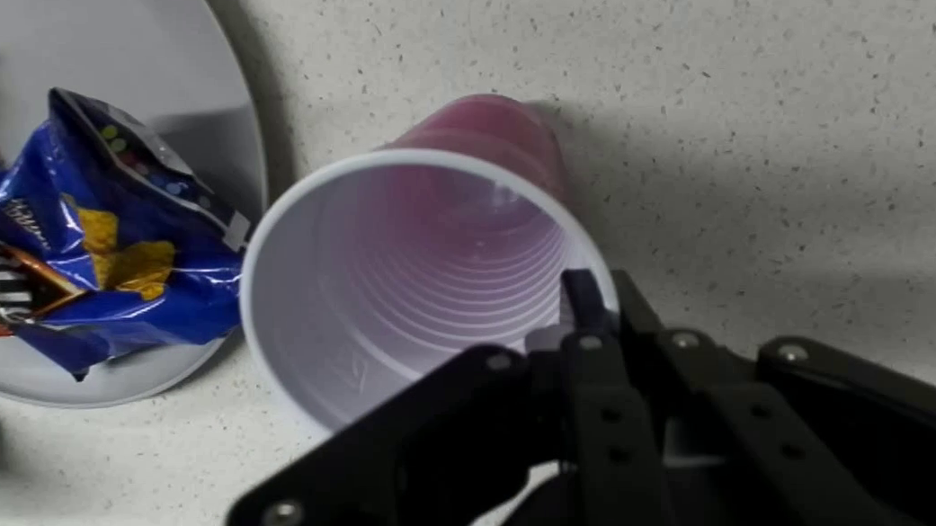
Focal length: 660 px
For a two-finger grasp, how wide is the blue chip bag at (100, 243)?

Best guess: 10.0 cm.

